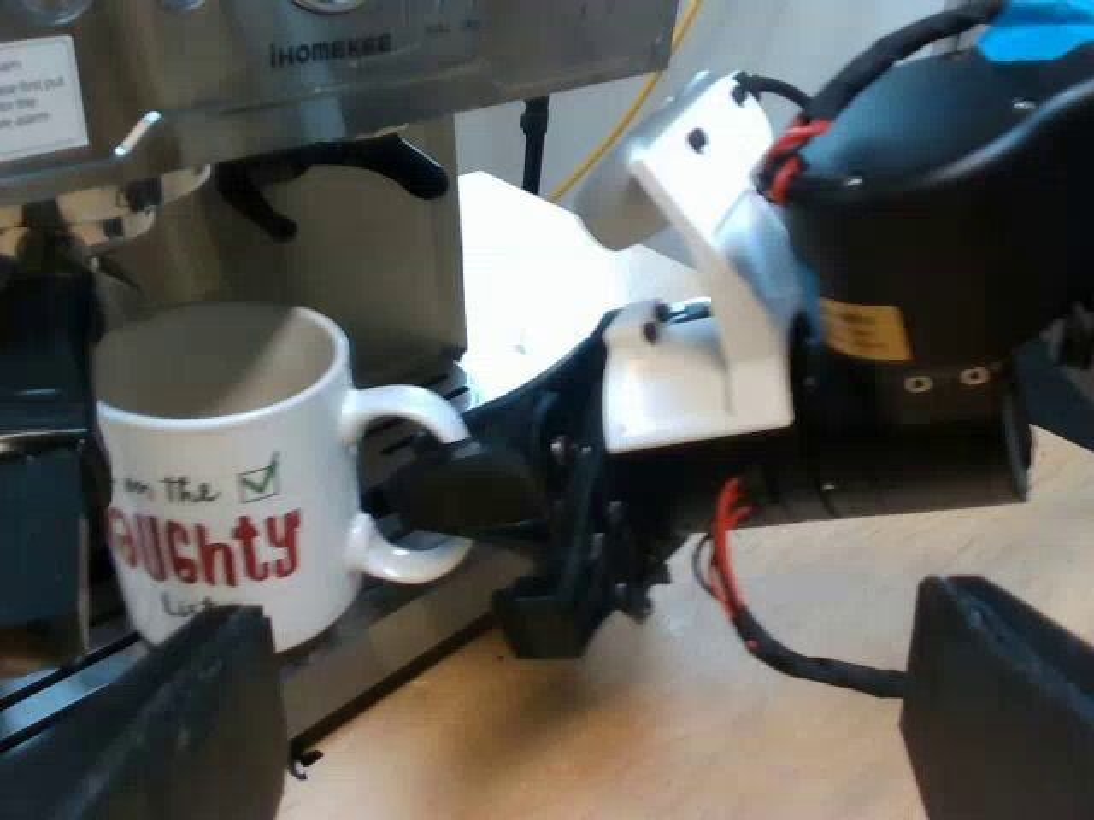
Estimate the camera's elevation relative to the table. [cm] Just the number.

32.5

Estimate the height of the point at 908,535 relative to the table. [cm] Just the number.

0.0

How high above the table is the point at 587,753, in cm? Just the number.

0.0

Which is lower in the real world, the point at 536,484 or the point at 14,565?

point at 536,484

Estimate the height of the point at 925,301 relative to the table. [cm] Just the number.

23.4

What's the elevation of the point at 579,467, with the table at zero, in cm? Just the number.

16.4

